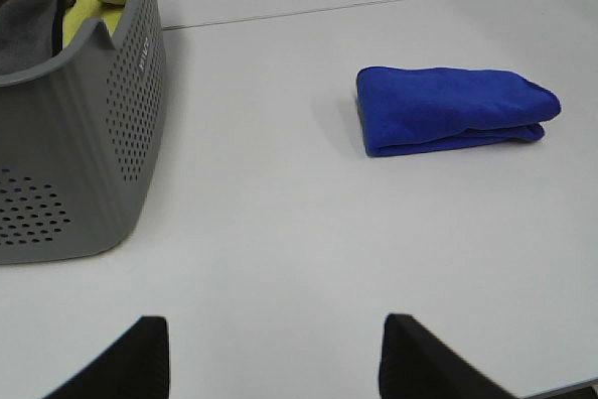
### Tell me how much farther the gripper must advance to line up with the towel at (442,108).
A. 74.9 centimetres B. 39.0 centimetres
B

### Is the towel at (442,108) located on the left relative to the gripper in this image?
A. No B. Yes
A

